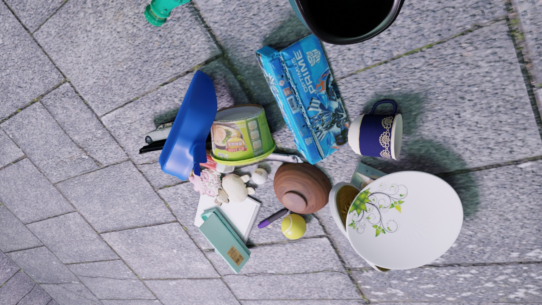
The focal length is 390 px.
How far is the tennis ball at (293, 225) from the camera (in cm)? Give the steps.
Edge pixels: (293, 213), (293, 239)
Real size ≈ 6.8 cm
Size in the image = 239 − 213 = 26 px
Distance from the camera = focal length × real size / size in the image = 390 × 6.8 / 26 = 102.0 cm
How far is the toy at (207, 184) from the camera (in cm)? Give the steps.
Edge pixels: (188, 179), (221, 179)
Real size ≈ 8.9 cm
Size in the image = 221 − 188 = 33 px
Distance from the camera = focal length × real size / size in the image = 390 × 8.9 / 33 = 105.2 cm
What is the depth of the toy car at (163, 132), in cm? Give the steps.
Edge pixels: (139, 150), (210, 143)
Real size ≈ 18.2 cm
Size in the image = √((210 − 139)² + (150 − 143)²) = 71 px
Distance from the camera = focal length × real size / size in the image = 390 × 18.2 / 71 = 100.0 cm
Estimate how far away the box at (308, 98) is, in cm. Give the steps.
Edge pixels: (267, 46), (316, 162)
Real size ≈ 25.4 cm
Size in the image = √((316 − 267)² + (162 − 46)²) = 126 px
Distance from the camera = focal length × real size / size in the image = 390 × 25.4 / 126 = 78.6 cm
